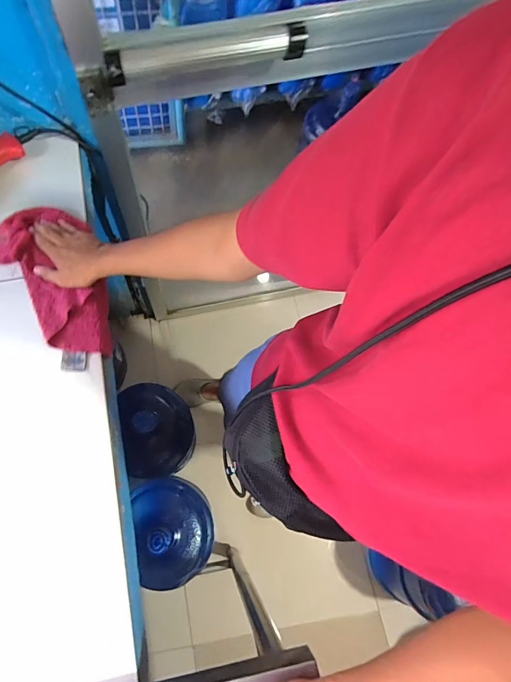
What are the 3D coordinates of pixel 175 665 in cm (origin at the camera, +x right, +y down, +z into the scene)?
(-24.1, 92.8, 101.4)

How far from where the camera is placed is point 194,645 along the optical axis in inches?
41.92

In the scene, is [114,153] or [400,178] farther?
[114,153]

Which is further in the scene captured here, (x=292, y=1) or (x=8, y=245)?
(x=292, y=1)

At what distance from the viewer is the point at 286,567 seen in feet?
4.062

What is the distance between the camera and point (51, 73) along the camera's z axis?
564mm

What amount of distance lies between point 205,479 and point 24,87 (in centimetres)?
115.7

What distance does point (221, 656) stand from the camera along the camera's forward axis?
3.495 ft

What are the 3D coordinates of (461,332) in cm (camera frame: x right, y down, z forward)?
(10.4, -0.4, 21.7)

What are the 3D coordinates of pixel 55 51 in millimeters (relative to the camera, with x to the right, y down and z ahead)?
(-306, -433, 530)

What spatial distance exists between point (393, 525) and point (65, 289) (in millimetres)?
526

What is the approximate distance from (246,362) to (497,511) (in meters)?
0.458

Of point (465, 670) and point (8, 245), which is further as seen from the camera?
point (8, 245)

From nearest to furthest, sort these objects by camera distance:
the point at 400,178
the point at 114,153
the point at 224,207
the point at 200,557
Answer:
the point at 400,178, the point at 114,153, the point at 200,557, the point at 224,207

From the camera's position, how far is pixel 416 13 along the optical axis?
620mm

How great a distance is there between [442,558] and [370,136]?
11.74 inches

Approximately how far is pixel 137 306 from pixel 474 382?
1273 mm

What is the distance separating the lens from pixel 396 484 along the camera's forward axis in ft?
1.042

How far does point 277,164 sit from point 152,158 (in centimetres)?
58.7

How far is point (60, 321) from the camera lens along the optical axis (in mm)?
540

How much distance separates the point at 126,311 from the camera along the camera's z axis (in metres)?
1.381

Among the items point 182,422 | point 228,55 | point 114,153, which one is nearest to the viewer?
point 228,55

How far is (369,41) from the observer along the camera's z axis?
640mm
